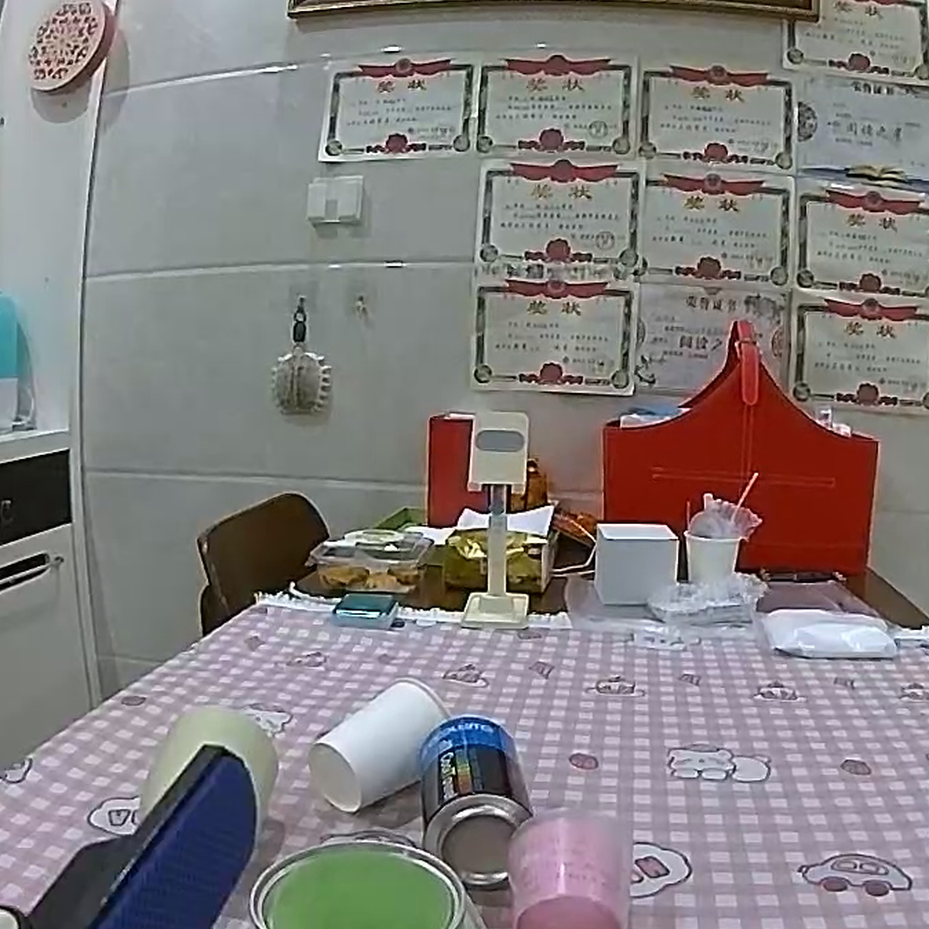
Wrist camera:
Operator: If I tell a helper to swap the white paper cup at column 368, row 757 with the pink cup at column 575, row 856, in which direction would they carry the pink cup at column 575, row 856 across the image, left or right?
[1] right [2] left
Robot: 2
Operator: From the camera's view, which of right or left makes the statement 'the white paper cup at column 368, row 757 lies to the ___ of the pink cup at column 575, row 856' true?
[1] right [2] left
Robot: 2
